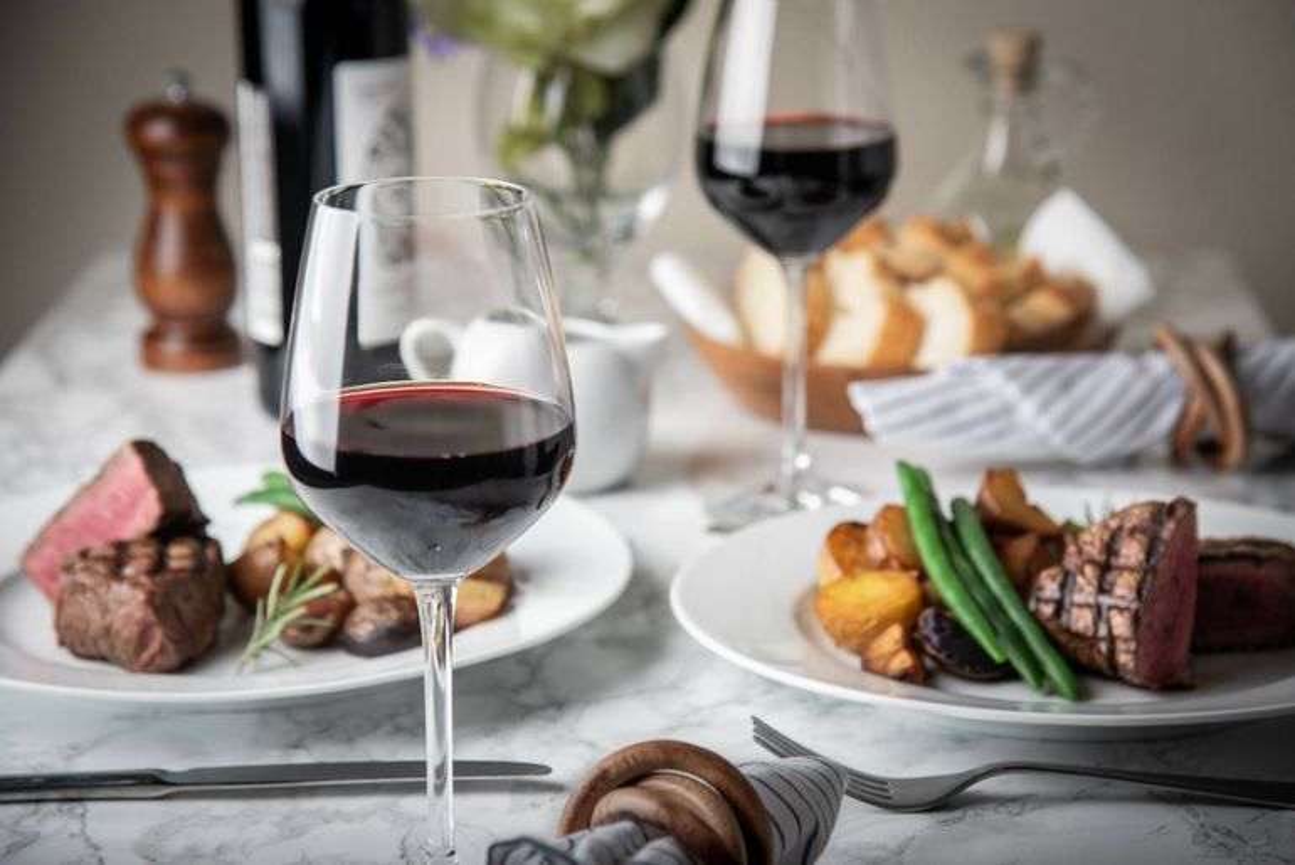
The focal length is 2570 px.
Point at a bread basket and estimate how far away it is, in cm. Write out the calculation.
Position in the image: (819, 381)
Opposite edges: (725, 384), (1109, 347)
Apparent span = √((1109 − 725)² + (384 − 347)²) = 386 px
True span ≈ 18.9 cm
Depth = focal length × true span / apparent span = 2570 × 18.9 / 386 = 125.8 cm
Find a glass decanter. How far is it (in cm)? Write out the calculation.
Position in the image: (1016, 137)
Opposite edges: (981, 236), (1041, 39)
Apparent span = √((1041 − 981)² + (236 − 39)²) = 206 px
True span ≈ 11.9 cm
Depth = focal length × true span / apparent span = 2570 × 11.9 / 206 = 148.5 cm
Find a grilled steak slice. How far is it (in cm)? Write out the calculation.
Position in the image: (1127, 594)
Opposite edges: (1104, 673), (1154, 502)
Apparent span = √((1154 − 1104)² + (673 − 502)²) = 178 px
True span ≈ 6.5 cm
Depth = focal length × true span / apparent span = 2570 × 6.5 / 178 = 93.8 cm
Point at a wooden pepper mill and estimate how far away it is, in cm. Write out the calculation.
Position in the image: (184, 234)
Opposite edges: (174, 73), (190, 369)
Apparent span = √((190 − 174)² + (369 − 73)²) = 296 px
True span ≈ 15.6 cm
Depth = focal length × true span / apparent span = 2570 × 15.6 / 296 = 135.4 cm
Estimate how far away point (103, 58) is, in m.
1.61
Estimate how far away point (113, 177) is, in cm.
164.7
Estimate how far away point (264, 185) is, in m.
1.24
